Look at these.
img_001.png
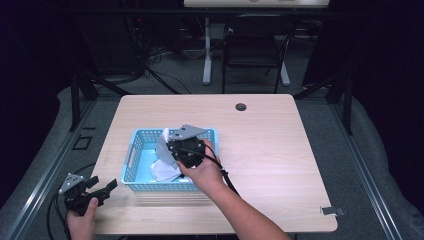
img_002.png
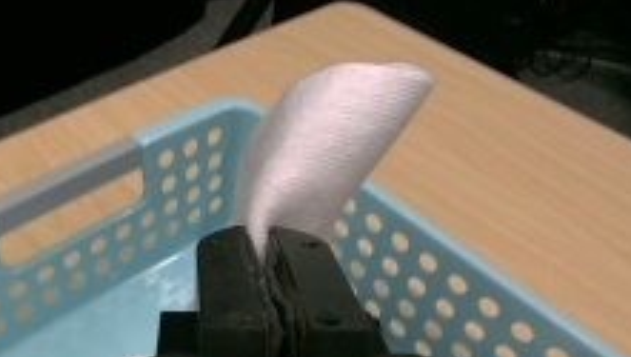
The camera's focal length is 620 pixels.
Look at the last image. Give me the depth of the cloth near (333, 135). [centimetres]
Close to 11.1 centimeters.
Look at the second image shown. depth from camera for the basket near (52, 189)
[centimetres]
25.8 centimeters from the camera.
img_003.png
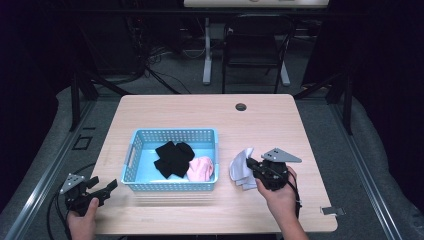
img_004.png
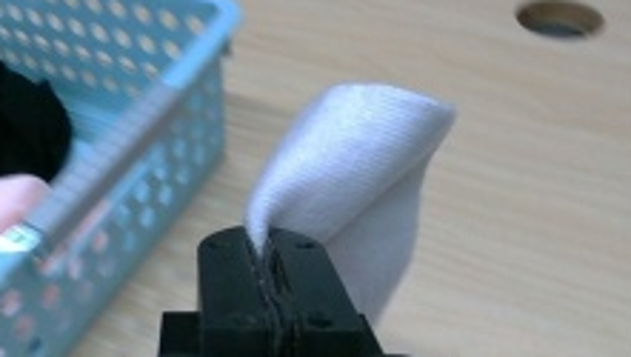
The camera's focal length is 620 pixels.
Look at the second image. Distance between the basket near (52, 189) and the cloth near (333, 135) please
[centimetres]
The distance is about 18.9 centimeters.
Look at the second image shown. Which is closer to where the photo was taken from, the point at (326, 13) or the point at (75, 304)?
The point at (75, 304).
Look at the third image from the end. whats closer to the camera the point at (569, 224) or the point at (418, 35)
The point at (569, 224) is in front.
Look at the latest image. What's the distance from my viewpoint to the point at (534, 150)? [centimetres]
The depth is 33.7 centimeters.
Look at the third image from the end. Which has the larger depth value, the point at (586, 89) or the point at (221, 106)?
The point at (586, 89), by depth.
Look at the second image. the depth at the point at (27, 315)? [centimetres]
Close to 27.7 centimeters.
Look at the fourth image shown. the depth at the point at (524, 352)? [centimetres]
The point at (524, 352) sits about 25.1 centimeters away.
